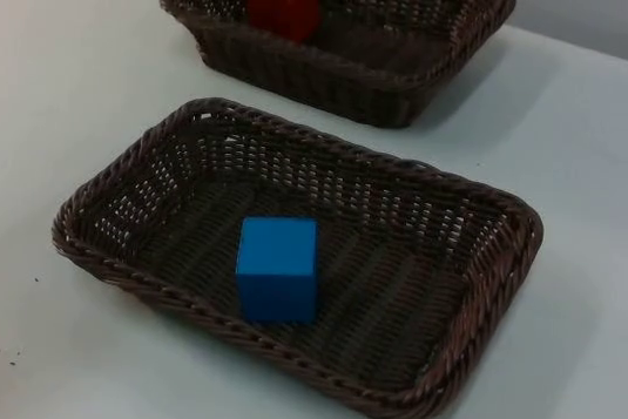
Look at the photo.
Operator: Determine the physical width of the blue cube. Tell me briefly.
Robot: Close to 5 cm.
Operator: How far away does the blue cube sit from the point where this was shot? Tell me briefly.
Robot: Estimated at 45 cm.
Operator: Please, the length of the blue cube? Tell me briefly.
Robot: I'd guess 7 cm.
